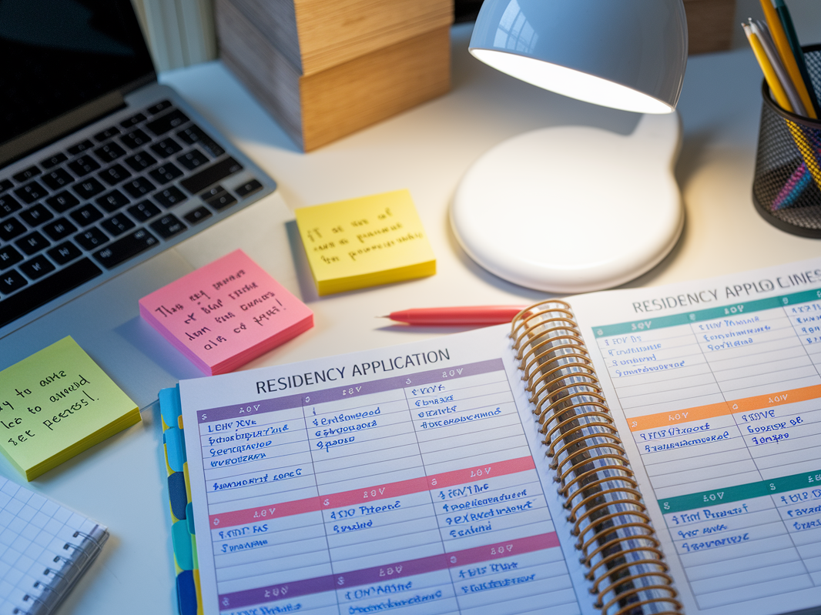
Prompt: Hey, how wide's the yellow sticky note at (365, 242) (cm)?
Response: 7.6

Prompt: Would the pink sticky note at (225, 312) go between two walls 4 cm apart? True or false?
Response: false

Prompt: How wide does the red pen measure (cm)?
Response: 1.0

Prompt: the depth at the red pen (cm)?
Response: 76.5

